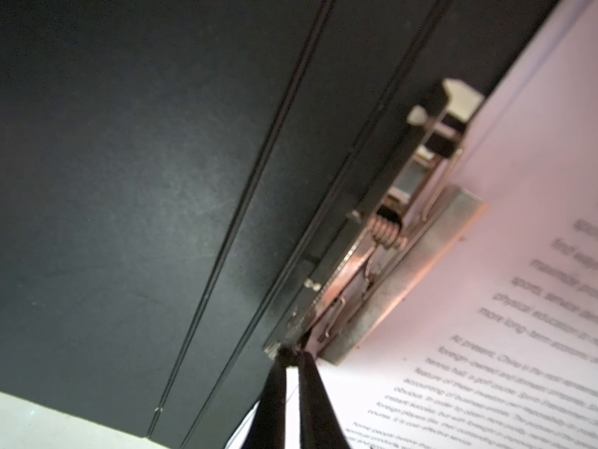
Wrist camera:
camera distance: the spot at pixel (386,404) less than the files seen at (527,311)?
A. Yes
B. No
B
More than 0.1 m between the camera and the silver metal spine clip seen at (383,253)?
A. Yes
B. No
B
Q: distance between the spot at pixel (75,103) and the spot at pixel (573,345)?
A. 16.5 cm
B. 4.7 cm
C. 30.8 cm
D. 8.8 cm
A
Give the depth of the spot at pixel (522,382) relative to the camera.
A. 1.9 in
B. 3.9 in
B
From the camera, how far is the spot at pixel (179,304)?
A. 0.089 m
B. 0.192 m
A
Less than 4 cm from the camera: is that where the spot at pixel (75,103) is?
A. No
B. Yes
A
